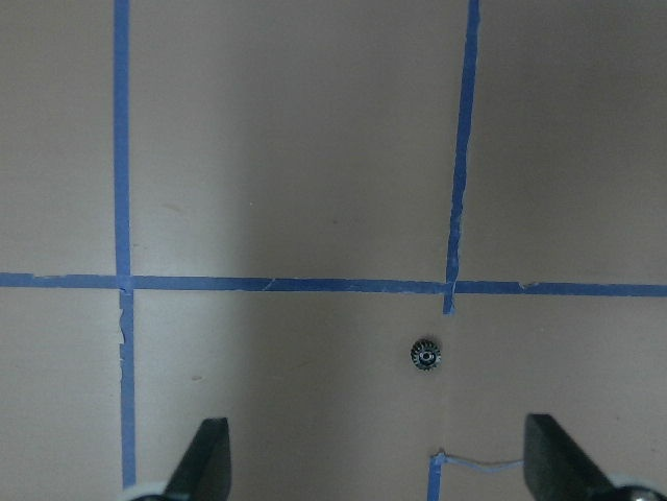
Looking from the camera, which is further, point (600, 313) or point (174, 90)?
point (600, 313)

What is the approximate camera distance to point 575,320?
1.277 ft

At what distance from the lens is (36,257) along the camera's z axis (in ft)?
1.136

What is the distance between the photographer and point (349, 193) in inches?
14.13

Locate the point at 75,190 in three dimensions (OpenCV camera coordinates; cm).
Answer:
(-18.5, -4.4, 34.2)

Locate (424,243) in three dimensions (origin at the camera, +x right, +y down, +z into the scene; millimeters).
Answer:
(67, -7, 369)

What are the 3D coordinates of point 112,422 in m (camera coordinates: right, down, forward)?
(-0.171, 0.129, 0.368)

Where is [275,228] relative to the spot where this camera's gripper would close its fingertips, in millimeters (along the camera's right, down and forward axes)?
(-57, -75, 197)

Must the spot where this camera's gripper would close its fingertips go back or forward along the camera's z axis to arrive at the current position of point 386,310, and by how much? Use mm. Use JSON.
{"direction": "forward", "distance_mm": 214}

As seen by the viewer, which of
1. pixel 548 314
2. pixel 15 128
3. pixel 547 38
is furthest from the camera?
pixel 548 314

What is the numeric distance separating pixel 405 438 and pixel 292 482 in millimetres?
98

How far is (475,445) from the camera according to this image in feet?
1.302

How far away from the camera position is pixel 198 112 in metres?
0.342

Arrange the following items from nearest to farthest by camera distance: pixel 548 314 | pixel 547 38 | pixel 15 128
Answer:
pixel 15 128
pixel 547 38
pixel 548 314

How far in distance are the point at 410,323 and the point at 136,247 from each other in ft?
0.698

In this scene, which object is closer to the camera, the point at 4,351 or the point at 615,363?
the point at 4,351

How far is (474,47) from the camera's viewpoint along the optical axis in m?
0.352

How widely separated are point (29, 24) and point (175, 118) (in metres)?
0.112

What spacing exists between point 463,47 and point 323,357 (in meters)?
0.253

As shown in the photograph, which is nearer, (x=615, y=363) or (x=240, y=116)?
(x=240, y=116)

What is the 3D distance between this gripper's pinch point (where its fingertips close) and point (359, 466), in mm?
257

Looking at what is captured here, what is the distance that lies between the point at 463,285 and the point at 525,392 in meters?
0.106

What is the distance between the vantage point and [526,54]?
0.356 m

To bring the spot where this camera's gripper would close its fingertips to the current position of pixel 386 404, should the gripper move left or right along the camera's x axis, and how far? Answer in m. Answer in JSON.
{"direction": "right", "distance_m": 0.027}

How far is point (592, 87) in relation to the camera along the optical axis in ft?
1.192

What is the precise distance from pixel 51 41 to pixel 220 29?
0.114 metres

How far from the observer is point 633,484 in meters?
0.416
